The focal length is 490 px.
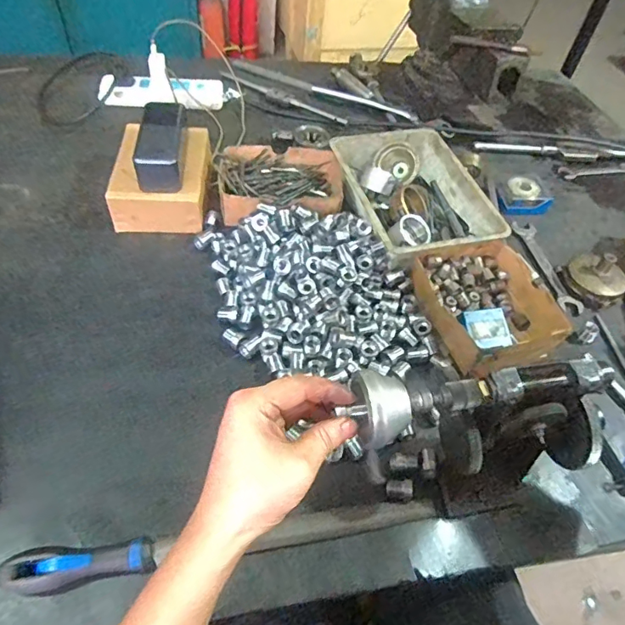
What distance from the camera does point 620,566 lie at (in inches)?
38.74

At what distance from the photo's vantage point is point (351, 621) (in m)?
0.503

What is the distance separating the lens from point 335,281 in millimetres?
601

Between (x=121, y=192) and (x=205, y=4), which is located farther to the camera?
(x=205, y=4)

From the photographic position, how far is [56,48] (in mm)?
2049

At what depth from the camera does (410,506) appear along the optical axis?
45.3 centimetres

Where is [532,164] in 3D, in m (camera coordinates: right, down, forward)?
(0.390, -0.262, 0.865)

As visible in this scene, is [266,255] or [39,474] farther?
[266,255]

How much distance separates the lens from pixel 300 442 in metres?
0.306

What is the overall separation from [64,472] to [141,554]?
4.65 inches

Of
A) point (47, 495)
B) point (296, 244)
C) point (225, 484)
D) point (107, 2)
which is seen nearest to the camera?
point (225, 484)

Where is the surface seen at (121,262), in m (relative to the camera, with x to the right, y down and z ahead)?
(-0.249, -0.065, 0.639)

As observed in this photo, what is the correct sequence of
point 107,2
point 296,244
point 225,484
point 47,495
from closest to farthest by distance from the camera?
point 225,484, point 47,495, point 296,244, point 107,2

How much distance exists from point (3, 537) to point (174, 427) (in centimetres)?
16.4

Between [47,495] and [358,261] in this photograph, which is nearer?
[47,495]

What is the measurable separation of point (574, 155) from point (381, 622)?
0.812m

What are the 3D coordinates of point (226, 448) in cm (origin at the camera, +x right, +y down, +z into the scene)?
(-5.2, 8.2, 29.4)

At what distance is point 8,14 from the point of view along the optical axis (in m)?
1.950

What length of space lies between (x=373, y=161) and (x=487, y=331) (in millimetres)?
328

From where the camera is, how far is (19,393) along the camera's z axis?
1.610 ft

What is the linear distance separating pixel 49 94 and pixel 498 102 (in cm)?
81.6

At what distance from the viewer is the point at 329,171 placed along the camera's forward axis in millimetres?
761

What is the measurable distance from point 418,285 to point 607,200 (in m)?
0.471
